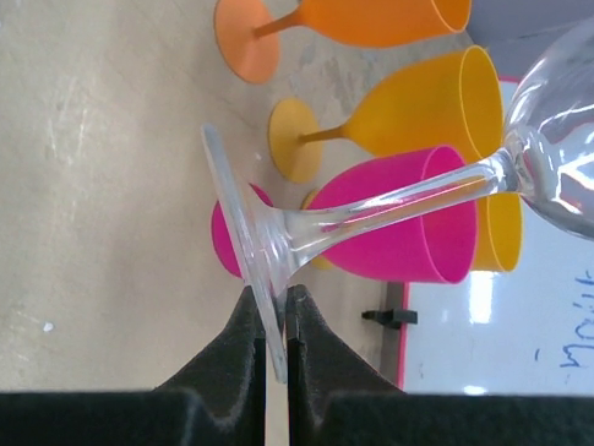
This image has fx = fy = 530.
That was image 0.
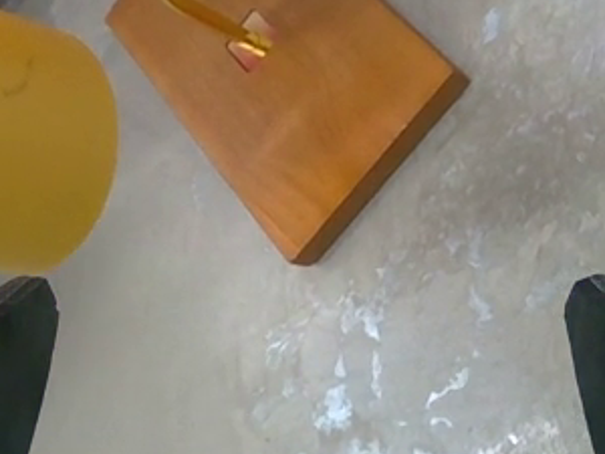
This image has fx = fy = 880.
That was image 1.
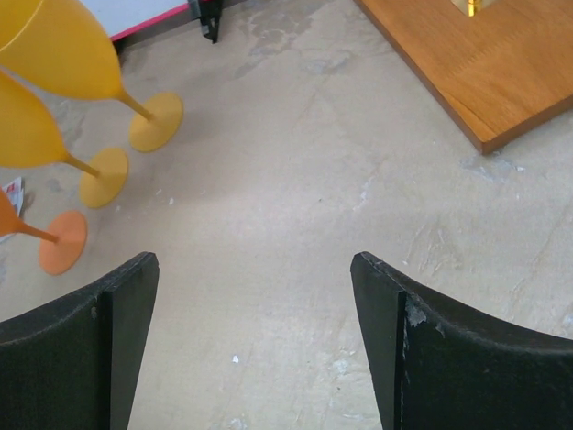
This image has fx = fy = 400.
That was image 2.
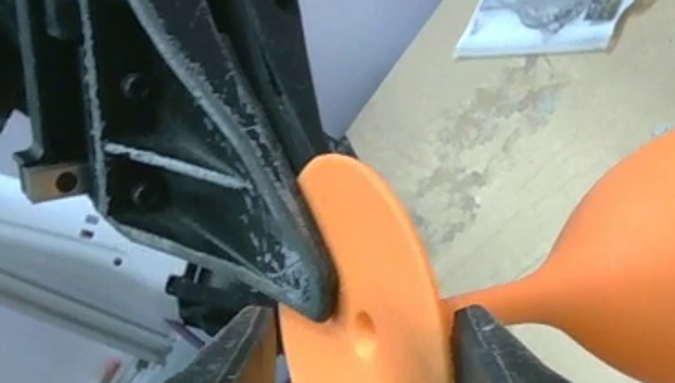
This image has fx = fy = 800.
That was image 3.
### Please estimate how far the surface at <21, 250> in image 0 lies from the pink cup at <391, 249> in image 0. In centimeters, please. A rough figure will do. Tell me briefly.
Roughly 20 cm in a straight line.

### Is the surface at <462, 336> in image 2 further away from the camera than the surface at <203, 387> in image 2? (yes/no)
No

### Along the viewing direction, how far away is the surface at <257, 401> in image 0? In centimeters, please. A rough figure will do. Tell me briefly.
That's 7 cm.

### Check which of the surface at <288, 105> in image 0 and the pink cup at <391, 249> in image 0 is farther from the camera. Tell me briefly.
The surface at <288, 105> in image 0 is farther.

